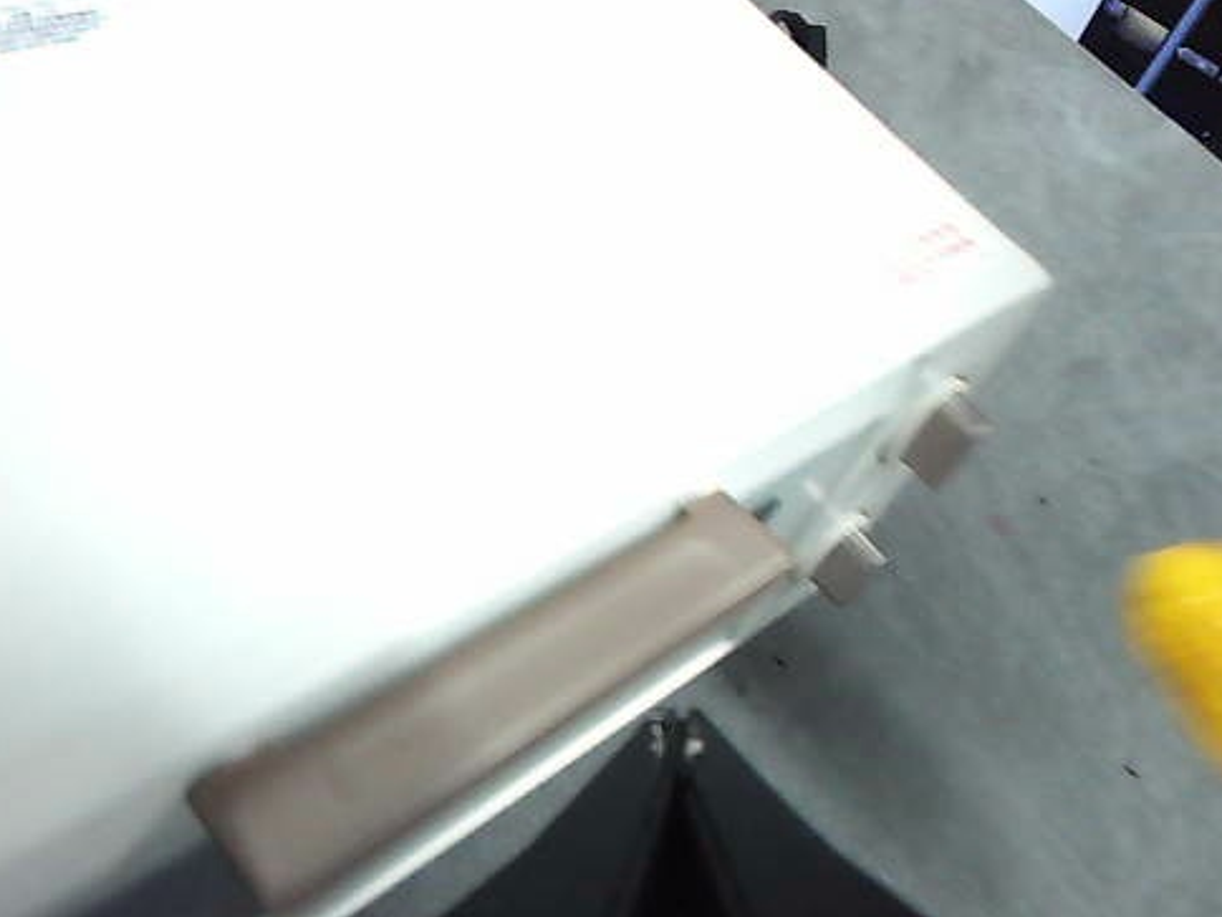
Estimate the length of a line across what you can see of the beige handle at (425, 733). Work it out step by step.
Real size ~ 13.2 cm
Edges: (229, 851), (766, 529)
Size in pixels = sqrt((766 - 229)**2 + (851 - 529)**2) = 626 px
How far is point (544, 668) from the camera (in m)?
0.230
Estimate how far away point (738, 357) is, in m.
0.285
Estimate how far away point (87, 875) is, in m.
0.202
